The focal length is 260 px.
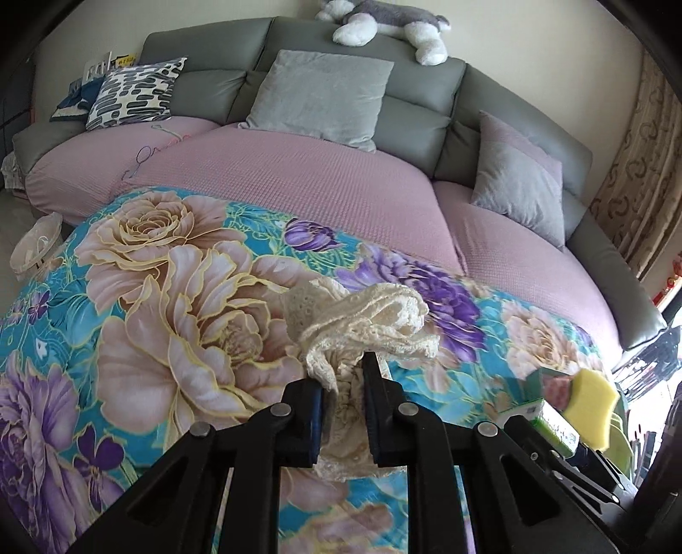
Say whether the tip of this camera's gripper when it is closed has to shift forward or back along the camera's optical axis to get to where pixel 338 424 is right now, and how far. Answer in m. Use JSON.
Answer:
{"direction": "back", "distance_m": 0.028}

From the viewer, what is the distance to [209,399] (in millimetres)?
178

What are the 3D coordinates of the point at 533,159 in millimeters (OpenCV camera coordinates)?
(640, -444, 606)

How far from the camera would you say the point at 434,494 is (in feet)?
0.142

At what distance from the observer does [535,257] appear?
534mm

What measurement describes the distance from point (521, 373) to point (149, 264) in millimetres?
476

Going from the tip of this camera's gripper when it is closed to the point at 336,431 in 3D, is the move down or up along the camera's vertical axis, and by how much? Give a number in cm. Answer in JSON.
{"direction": "down", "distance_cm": 2.4}

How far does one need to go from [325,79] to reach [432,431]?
86.3cm

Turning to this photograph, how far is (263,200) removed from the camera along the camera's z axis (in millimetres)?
385

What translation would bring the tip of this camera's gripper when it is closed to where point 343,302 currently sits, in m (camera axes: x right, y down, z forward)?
(0.002, -0.031, -0.020)

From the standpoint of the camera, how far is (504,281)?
1.460ft

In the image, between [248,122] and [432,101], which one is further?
[432,101]

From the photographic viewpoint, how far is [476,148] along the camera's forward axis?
722mm

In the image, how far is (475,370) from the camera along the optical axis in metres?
0.262

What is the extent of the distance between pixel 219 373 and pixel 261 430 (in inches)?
5.95

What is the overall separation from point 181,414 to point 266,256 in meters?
0.194

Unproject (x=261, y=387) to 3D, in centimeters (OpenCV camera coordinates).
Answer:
(-6.3, 7.6, 19.7)

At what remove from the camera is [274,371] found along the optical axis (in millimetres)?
209

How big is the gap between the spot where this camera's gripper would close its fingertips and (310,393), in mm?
45

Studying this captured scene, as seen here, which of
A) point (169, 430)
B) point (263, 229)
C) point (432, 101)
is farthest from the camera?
point (432, 101)

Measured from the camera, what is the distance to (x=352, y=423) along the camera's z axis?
0.103 metres

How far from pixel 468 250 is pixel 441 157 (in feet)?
1.626

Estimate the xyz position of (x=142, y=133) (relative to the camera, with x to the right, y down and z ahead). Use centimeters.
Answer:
(-60.6, -49.3, 51.6)

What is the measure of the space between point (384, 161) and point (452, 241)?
0.310 meters

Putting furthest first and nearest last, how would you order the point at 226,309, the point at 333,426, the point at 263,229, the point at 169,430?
1. the point at 263,229
2. the point at 226,309
3. the point at 169,430
4. the point at 333,426

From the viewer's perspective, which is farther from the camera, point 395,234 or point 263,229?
point 395,234
